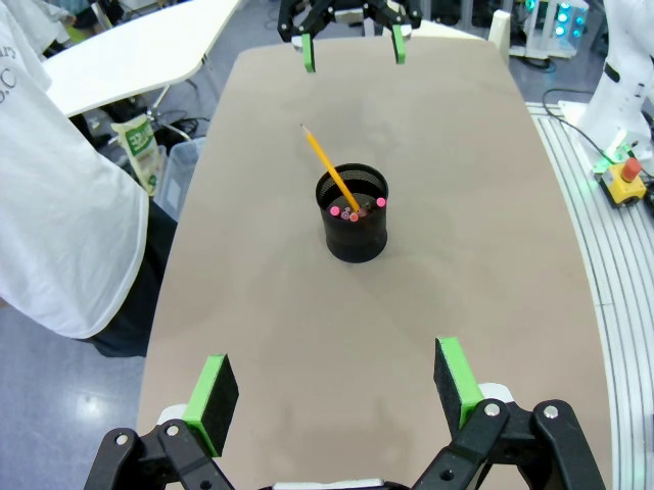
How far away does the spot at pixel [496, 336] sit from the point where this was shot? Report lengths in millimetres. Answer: 410 millimetres
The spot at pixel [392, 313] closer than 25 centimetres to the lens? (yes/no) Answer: no
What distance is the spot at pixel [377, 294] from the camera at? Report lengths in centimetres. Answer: 45.7 centimetres
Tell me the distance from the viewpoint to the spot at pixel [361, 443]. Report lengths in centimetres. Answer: 37.3 centimetres
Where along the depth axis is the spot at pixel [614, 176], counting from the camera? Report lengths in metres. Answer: 0.588 metres
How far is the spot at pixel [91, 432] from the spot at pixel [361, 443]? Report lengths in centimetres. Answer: 157.5 centimetres
